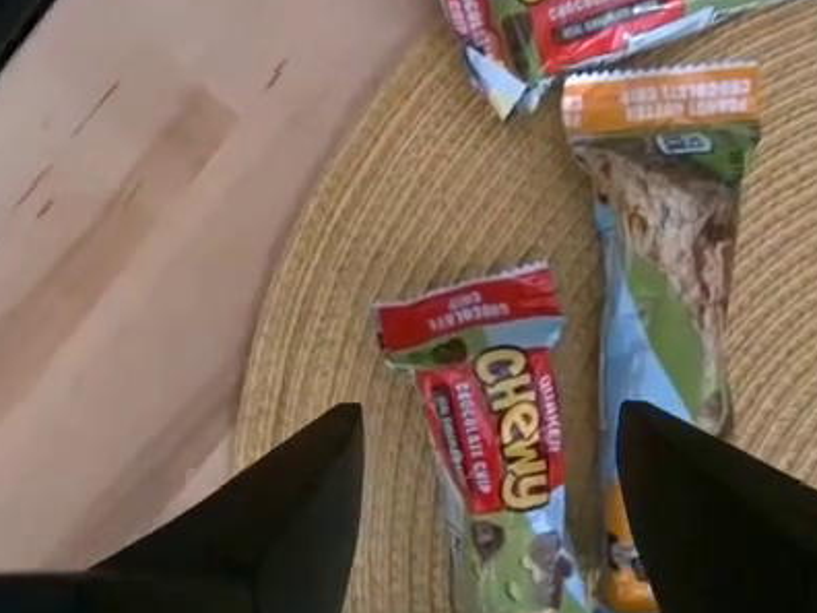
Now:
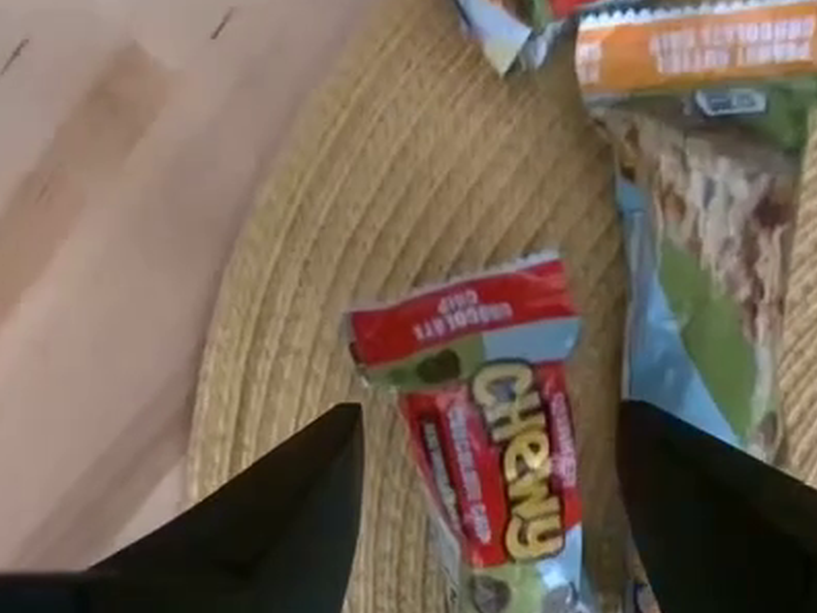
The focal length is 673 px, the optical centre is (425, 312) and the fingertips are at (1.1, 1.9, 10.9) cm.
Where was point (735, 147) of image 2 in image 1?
[686, 179]
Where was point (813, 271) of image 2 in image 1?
[757, 281]
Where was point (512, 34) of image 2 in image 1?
[511, 87]
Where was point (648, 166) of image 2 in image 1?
[618, 193]
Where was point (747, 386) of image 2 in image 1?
[698, 370]
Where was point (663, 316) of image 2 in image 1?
[630, 314]
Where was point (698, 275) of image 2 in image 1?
[657, 280]
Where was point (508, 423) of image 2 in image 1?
[505, 396]
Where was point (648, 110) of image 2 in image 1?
[618, 149]
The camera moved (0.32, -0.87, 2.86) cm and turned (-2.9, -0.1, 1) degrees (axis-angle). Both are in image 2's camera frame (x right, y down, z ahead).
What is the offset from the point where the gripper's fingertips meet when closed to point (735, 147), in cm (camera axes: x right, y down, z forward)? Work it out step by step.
Match in image 1: (686, 179)
Lens distortion: small
Without the rotation = (686, 179) rotated by (2.9, 0.1, -1) degrees = (688, 138)
Shift in x = 688 - 735 = -47 px
Pixels from centre = 688 - 425 = 263 px
Depth = (focal length · move right - pixels from centre · move ahead) / shift = (673 · 0.32 - 263 · 2.86) / (-47) = (215.36 - 752.18) / (-47) = -536.82 / (-47) = 11.4 cm
Right of the camera = (x - centre x) · depth / focal length = (735 - 425) · 11.4 / 673 = 5.3 cm
Down from the camera = (y - centre y) · depth / focal length = (147 - 312) · 11.4 / 673 = -2.8 cm
Offset = (right, down, depth) - fingertips = (5.3, -2.8, 11.4) - (1.1, 1.9, 10.9) = (4.2, -4.7, 0.5) cm
If I closed now, would that point be between the fingertips? no
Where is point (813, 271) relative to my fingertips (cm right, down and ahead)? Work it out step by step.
Match in image 1: (757, 281)
Lens distortion: small
Without the rotation = (757, 281) rotated by (2.9, 0.1, -1) degrees = (759, 241)
Shift in x = 759 - 813 = -54 px
Pixels from centre = 759 - 425 = 334 px
Depth = (focal length · move right - pixels from centre · move ahead) / shift = (673 · 0.32 - 334 · 2.86) / (-54) = (215.36 - 955.24) / (-54) = -739.88 / (-54) = 13.7 cm
Right of the camera = (x - centre x) · depth / focal length = (813 - 425) · 13.7 / 673 = 7.9 cm
Down from the camera = (y - centre y) · depth / focal length = (271 - 312) · 13.7 / 673 = -0.8 cm
Offset = (right, down, depth) - fingertips = (7.9, -0.8, 13.7) - (1.1, 1.9, 10.9) = (6.8, -2.7, 2.8) cm
If I closed now, would that point be between the fingertips? no
